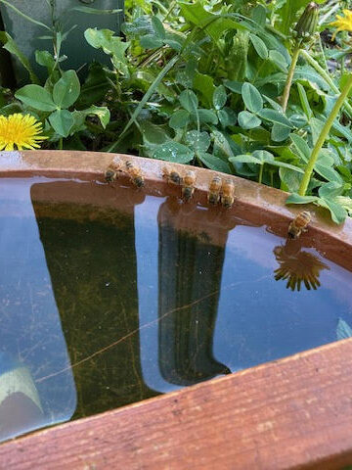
Q1. distance camera the dandelion stem at <289, 78>
[cm] Return JSON.
A1. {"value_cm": 48.0}

